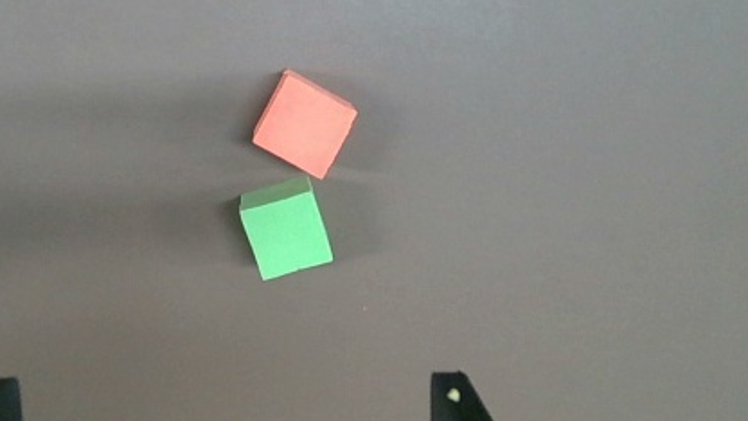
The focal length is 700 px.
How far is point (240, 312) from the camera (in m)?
0.616
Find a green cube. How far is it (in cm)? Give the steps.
Position in the image: (283, 225)
Edge pixels: (271, 185), (297, 270)
Apparent size = sqrt((297 - 271)^2 + (270 - 185)^2) = 89 px
Actual size: about 7.1 cm
Depth = focal length * actual size / apparent size = 700 * 7.1 / 89 = 55.8 cm
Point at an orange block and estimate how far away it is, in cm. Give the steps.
Position in the image: (302, 126)
Edge pixels: (268, 104), (341, 144)
Apparent size = sqrt((341 - 268)^2 + (144 - 104)^2) = 83 px
Actual size: about 6.3 cm
Depth = focal length * actual size / apparent size = 700 * 6.3 / 83 = 53.1 cm
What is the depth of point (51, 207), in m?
0.604
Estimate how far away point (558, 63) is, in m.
0.574
